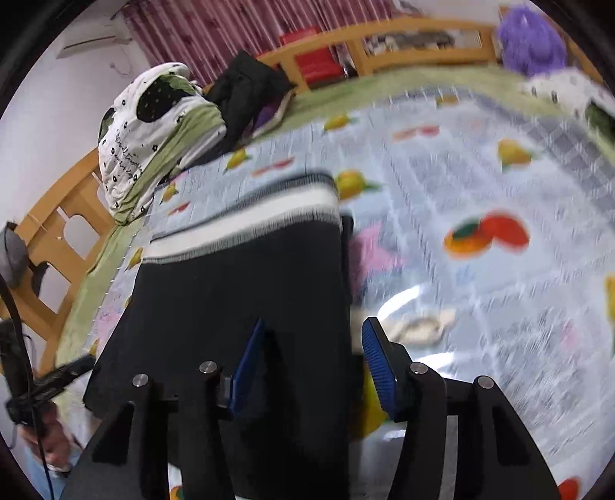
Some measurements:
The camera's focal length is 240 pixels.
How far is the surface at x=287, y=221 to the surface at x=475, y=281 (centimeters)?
Roughly 14.8 cm in a straight line.
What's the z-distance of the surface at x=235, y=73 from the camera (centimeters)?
About 57.8 cm from the camera.
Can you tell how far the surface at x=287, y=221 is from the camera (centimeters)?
About 16.9 cm.
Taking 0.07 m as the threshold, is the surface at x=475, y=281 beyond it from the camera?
yes
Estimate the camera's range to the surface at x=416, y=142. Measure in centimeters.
Somewhere near 29.4 cm.
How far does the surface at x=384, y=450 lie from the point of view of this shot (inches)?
Approximately 4.0 in.
